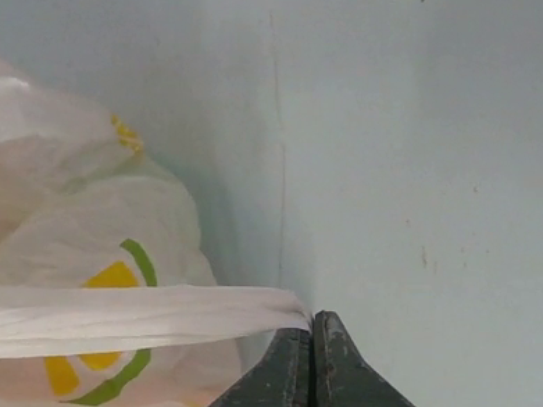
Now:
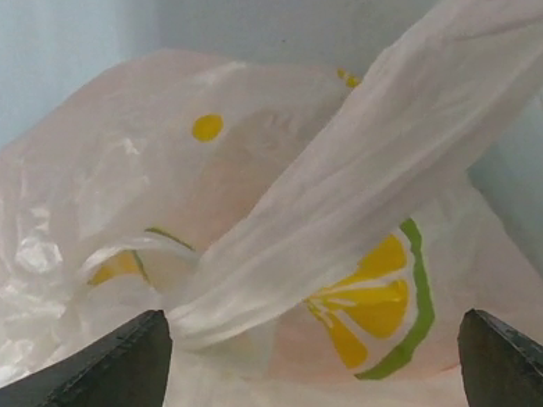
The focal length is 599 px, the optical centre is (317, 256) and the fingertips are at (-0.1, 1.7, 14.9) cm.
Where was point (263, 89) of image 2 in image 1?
[38, 116]
